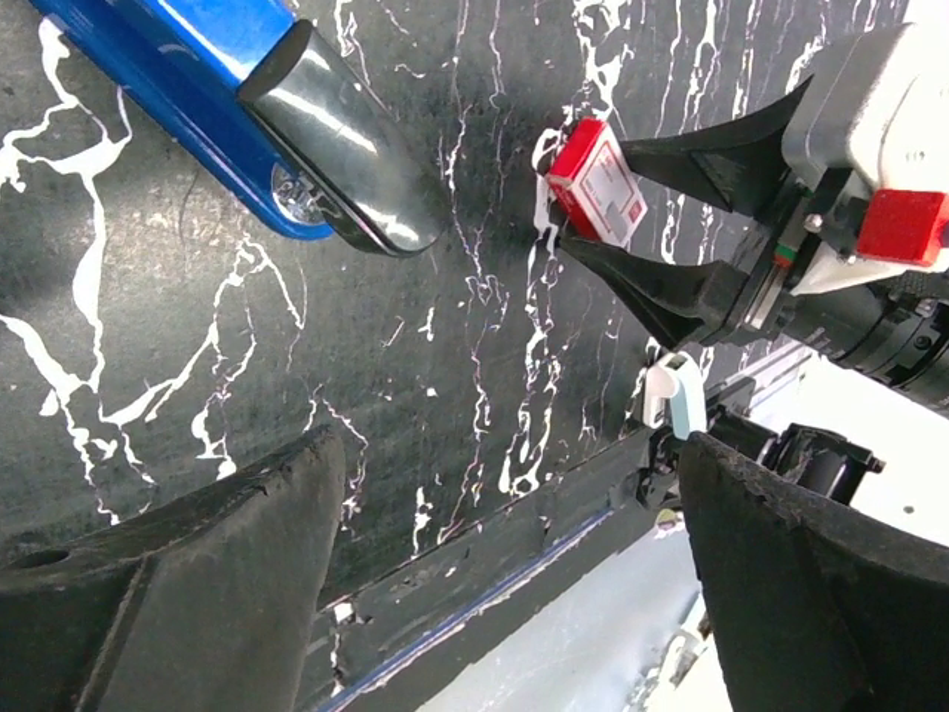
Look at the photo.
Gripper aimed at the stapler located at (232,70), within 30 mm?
No
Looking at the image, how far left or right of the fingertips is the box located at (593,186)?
Right 38 mm
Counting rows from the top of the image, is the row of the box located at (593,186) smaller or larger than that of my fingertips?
Smaller
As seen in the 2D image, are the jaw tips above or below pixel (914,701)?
Above
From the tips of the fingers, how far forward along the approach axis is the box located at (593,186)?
181 mm
